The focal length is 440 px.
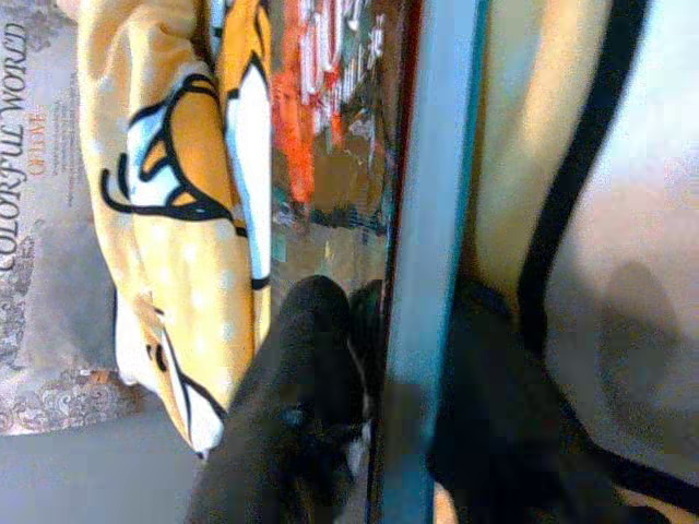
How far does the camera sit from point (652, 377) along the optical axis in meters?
0.075

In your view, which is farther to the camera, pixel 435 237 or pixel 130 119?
pixel 130 119

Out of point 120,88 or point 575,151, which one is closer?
point 575,151

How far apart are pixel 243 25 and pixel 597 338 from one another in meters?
0.236

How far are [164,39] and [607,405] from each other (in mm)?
285

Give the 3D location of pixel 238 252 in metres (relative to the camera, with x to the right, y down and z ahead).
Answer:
(-0.059, -0.004, 0.240)

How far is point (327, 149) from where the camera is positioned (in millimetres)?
125

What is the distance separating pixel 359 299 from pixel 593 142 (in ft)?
0.163

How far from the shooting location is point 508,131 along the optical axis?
7.7 cm

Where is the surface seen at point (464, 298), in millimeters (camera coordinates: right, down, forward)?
(20, 7, 77)

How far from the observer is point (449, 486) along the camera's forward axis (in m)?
0.066

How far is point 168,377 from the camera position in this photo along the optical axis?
342 millimetres

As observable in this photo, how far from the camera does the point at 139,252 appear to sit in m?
0.304

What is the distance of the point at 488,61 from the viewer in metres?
0.077

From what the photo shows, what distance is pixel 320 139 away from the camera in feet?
0.429

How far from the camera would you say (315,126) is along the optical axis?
0.135 m

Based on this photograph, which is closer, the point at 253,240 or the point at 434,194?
the point at 434,194

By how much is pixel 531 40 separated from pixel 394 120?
0.025 metres

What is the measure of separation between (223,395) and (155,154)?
0.140 meters

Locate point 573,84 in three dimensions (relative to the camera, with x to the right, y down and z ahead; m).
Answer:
(0.036, -0.028, 0.071)
